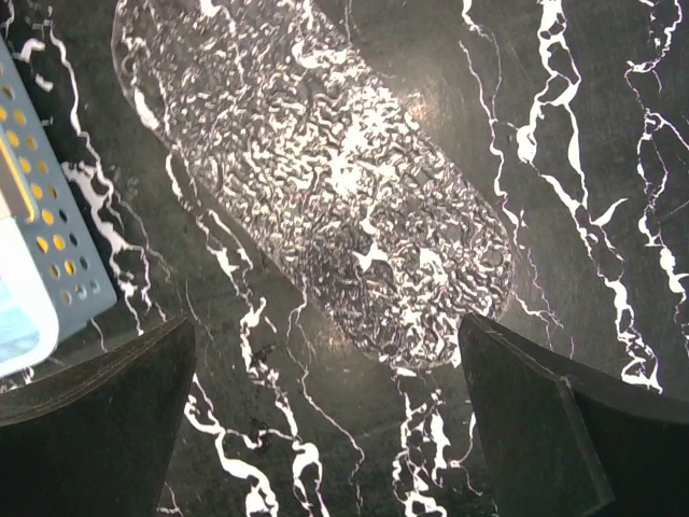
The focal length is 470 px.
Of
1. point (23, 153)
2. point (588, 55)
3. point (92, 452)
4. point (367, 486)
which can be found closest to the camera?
point (92, 452)

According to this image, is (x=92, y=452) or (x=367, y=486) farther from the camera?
(x=367, y=486)

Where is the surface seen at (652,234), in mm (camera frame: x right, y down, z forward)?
(184, -14, 280)

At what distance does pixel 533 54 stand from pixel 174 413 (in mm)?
262

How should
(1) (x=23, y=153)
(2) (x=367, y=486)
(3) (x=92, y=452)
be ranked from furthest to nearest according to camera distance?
(2) (x=367, y=486) > (1) (x=23, y=153) > (3) (x=92, y=452)

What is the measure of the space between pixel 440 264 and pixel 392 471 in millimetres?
141

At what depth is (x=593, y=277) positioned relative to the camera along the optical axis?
11.21 inches

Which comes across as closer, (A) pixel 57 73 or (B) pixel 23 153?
(B) pixel 23 153

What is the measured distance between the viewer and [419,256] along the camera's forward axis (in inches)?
11.22

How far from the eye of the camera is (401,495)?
308 millimetres

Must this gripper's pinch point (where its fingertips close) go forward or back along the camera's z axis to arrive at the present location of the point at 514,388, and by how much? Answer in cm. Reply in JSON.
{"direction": "back", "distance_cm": 4.3}

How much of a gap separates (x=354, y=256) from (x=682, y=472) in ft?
0.764

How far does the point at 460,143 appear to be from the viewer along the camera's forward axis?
275 mm

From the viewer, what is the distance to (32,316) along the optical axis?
208mm

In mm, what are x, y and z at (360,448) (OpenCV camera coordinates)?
(10, 124, 304)

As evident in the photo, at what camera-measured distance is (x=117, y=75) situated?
10.73 inches

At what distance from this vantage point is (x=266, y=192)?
0.922ft

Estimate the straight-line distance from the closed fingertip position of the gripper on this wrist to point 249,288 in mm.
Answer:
149

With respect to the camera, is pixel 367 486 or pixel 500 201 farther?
pixel 367 486

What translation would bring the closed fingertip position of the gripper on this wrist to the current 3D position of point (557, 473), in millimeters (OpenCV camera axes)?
(51, 21, -62)

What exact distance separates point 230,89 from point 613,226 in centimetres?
24.1

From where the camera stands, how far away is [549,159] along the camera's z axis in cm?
27.5

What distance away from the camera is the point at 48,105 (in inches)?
10.89

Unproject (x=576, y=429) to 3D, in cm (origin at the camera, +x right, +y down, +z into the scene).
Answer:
(4.0, 2.9, 8.0)

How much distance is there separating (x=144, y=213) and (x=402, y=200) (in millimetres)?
158

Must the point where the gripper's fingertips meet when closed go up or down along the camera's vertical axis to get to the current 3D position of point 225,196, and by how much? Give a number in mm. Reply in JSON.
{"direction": "up", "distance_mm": 57}
